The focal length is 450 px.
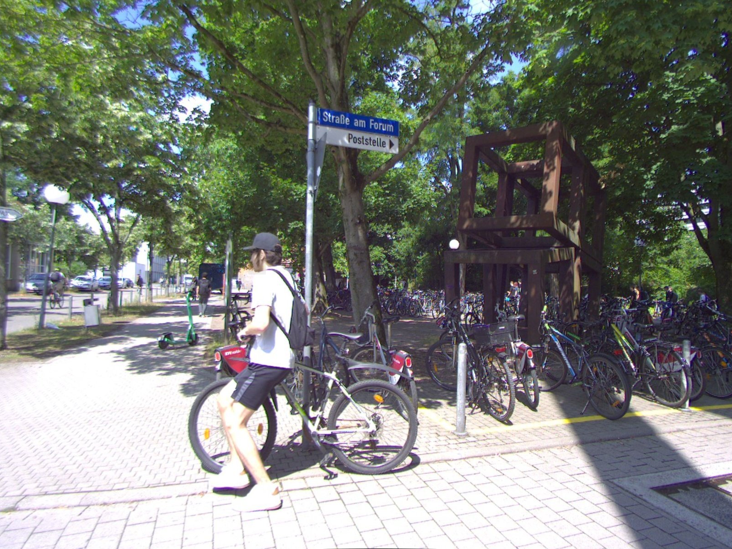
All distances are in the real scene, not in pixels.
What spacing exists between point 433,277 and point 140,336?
33.7 meters

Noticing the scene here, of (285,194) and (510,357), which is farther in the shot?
(285,194)

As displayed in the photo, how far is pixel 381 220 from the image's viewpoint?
16.0 metres

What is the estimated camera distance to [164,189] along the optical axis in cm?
1663

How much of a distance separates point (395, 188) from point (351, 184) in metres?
9.52

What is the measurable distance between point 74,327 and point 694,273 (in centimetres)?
3372

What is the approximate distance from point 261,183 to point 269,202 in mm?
768

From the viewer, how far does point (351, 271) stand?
7.76m

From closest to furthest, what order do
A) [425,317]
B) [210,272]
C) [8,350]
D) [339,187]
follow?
[339,187] < [8,350] < [425,317] < [210,272]

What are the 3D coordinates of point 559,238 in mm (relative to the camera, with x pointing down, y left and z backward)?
(-778, -4383, -10027)

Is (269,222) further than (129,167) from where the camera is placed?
Yes

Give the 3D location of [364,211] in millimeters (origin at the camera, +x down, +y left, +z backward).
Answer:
(-2050, 26, -15228)

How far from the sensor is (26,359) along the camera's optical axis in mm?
8509

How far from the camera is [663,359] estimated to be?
566 cm

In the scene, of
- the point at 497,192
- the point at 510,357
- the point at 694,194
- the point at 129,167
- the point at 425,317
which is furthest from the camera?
the point at 425,317

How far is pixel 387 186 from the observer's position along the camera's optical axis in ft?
55.4

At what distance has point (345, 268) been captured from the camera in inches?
307

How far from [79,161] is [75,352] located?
154 inches

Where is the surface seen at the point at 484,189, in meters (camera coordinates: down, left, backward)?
(-6.02, -8.68, -32.72)

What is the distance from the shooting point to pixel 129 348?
9.86m

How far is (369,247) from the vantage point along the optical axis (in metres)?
47.1

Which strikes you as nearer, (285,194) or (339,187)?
(339,187)

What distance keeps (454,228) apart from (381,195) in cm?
662
